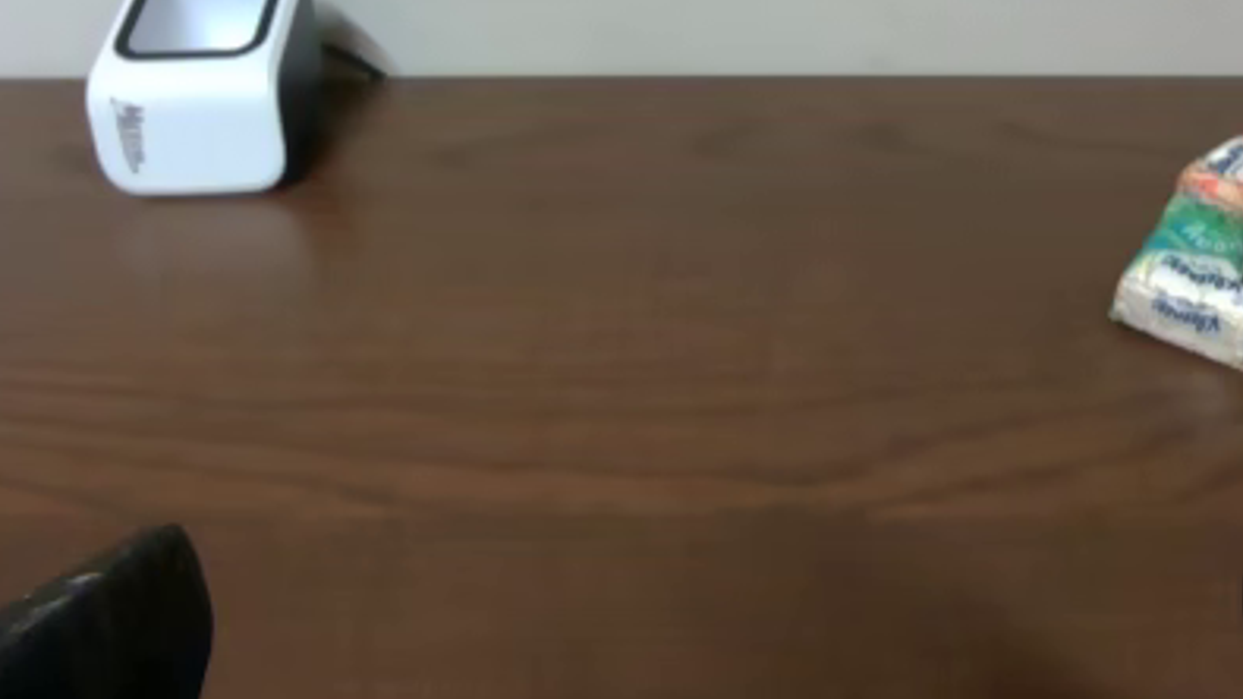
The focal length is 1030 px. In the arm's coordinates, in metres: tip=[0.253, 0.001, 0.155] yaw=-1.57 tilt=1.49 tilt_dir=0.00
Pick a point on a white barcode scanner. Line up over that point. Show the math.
White barcode scanner: pixel (206, 73)
Spot straight below the gripper: below the picture
Offset right in the picture ~ -0.231 m
Offset up in the picture ~ 0.372 m
Picture right, in the arm's axes = (cos(yaw), sin(yaw)) = (cos(-1.57), sin(-1.57)) = (0.001, -1.000)
Picture up, in the arm's axes = (-sin(yaw), cos(yaw)) = (1.000, 0.001)
Move = offset right * picture right + offset up * picture up = -0.231 * (0.001, -1.000) + 0.372 * (1.000, 0.001) = (0.372, 0.231) m
Goal = tip + move = (0.253, 0.001) + (0.372, 0.231) = (0.625, 0.232) m
Length of the move = sqrt(0.372**2 + 0.231**2) = 0.438 m
Lined up before the move (within 0.02 m)? 0.438 >= 0.02, so no
